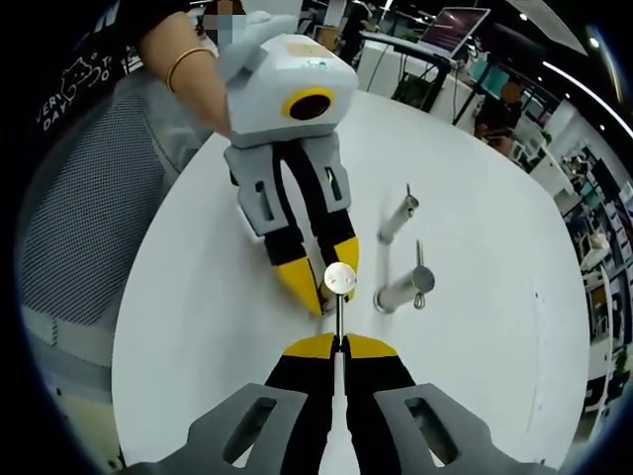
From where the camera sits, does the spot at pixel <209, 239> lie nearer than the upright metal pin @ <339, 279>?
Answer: no
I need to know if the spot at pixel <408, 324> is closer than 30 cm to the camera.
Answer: yes
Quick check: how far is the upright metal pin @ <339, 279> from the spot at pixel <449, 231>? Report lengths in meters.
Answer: 0.200 m
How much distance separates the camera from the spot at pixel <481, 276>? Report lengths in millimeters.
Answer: 219 mm
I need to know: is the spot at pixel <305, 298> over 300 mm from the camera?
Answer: no
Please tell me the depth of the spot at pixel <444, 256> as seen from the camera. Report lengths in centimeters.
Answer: 22.2 cm
